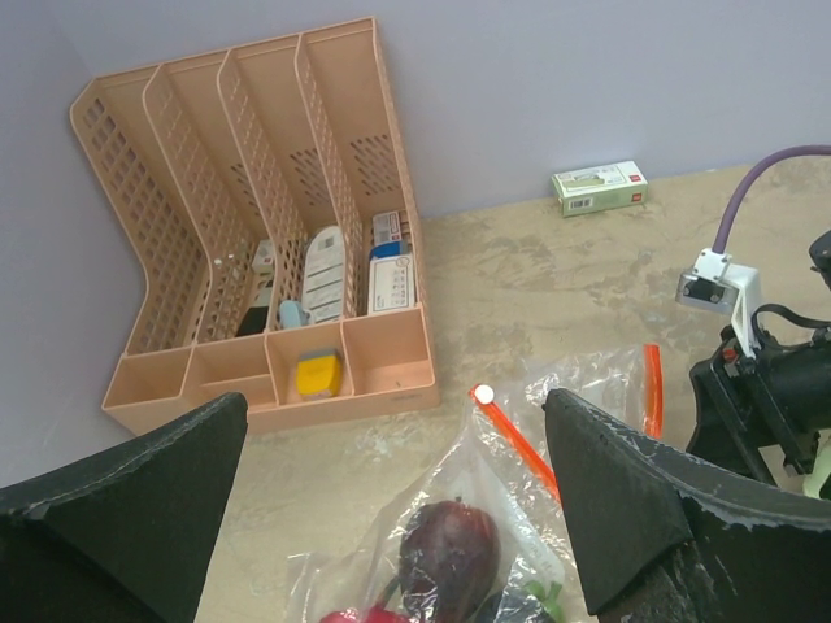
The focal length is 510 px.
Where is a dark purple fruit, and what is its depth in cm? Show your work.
Location: (448, 563)
Opposite edges: (400, 561), (497, 561)
Size in the image = 497 - 400 = 97 px
Actual size ≈ 7.2 cm
Distance from the camera = focal length · actual size / size in the image = 510 · 7.2 / 97 = 37.9 cm
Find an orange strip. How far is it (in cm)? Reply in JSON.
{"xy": [538, 466], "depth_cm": 39.8}
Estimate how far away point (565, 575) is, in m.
0.382
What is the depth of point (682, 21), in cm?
56.3
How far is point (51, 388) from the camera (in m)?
0.448
